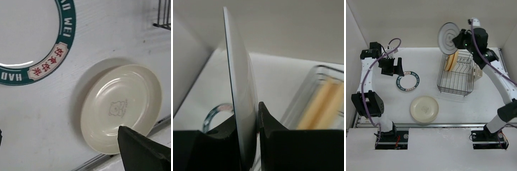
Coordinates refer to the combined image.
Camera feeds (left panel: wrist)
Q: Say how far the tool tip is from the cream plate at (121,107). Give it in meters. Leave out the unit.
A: 0.307
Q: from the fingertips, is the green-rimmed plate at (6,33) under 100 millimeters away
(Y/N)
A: N
